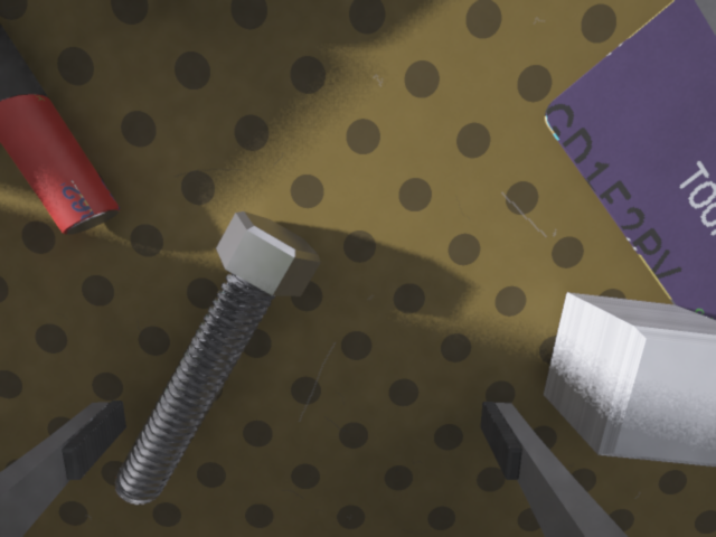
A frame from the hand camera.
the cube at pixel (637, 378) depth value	0.066 m
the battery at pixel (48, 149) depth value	0.071 m
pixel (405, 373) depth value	0.091 m
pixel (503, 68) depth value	0.078 m
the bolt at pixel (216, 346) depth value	0.076 m
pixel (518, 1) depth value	0.076 m
